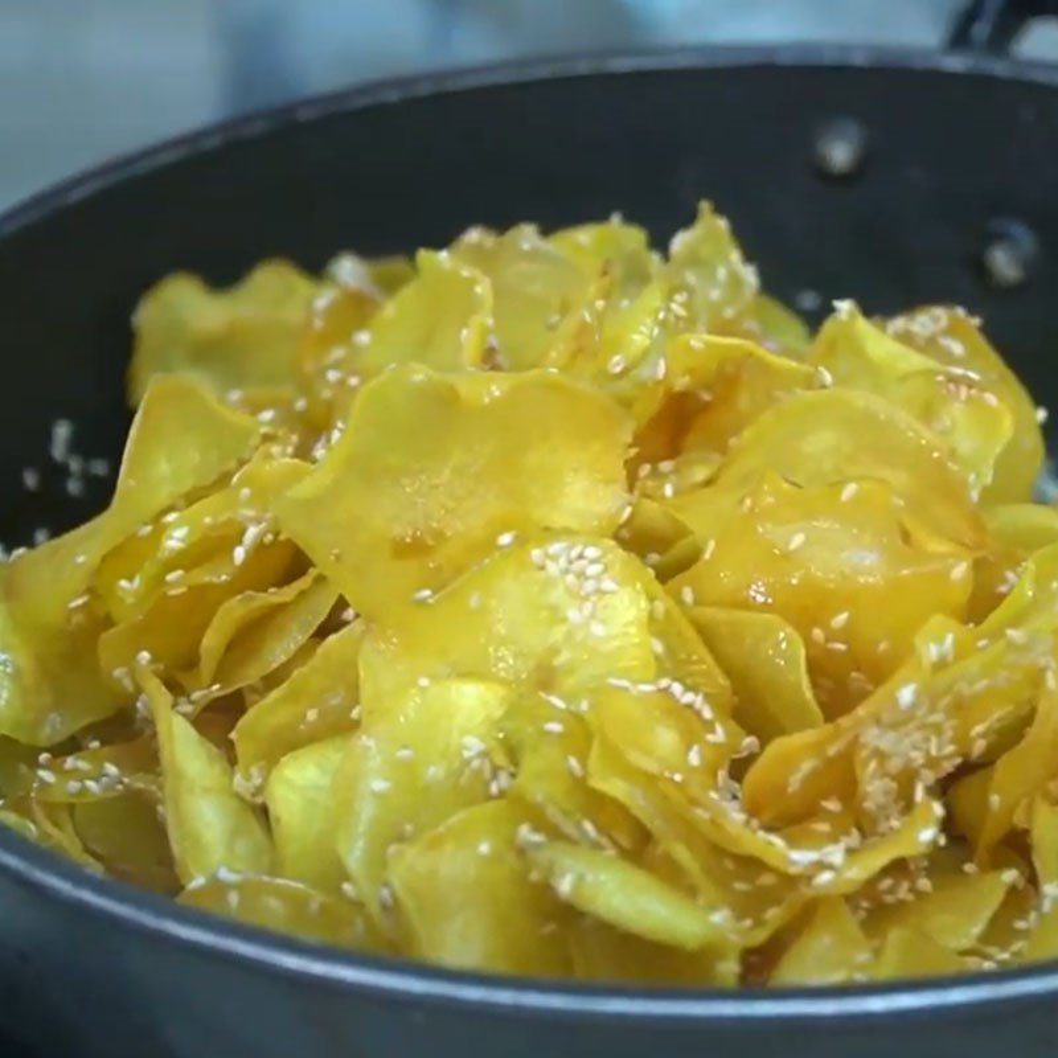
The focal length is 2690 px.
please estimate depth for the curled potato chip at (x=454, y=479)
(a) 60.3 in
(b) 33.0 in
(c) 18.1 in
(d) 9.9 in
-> (c)
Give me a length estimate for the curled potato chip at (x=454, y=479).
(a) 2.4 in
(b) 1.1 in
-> (a)
